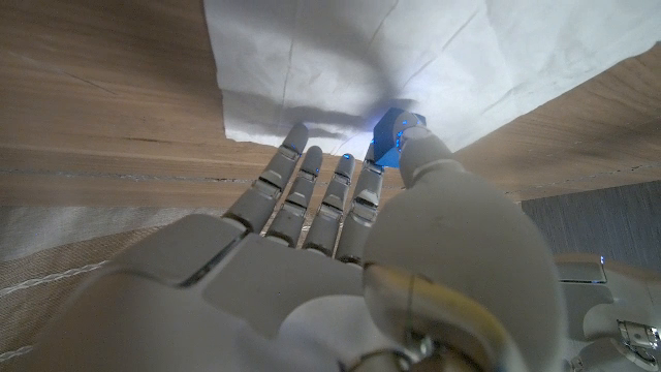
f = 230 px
> Which is closest to the camera between the spot at (589, 279) and the spot at (601, 43)?
the spot at (601, 43)
> Which is closest to the camera between the tissue paper at pixel (351, 62) and the spot at (65, 228)?
the tissue paper at pixel (351, 62)
> Which is closest to the camera between the spot at (61, 100) and the spot at (470, 161)?
the spot at (61, 100)
> Which is closest to the camera between the spot at (371, 68) and the spot at (214, 44)?
the spot at (214, 44)
